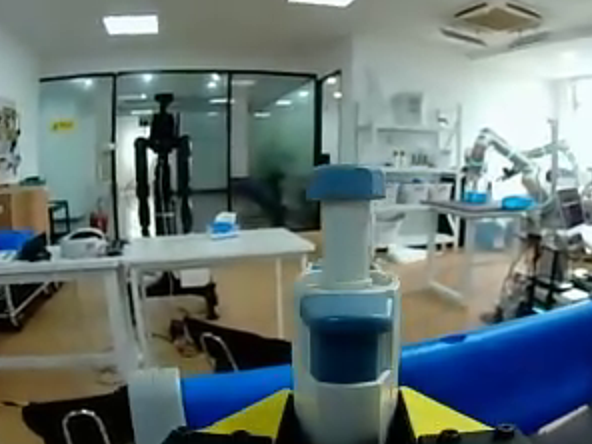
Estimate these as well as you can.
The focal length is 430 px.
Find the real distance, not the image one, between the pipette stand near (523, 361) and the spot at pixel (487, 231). 5.19 metres or so.
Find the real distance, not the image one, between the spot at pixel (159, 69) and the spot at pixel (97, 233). 4.30 metres or so.
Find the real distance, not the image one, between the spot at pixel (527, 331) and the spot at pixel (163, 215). 2.96 metres or so.
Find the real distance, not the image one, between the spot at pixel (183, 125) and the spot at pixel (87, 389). 4.24 metres or so.
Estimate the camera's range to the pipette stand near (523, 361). Close to 0.20 metres.
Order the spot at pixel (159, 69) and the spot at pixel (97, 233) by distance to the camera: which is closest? the spot at pixel (97, 233)
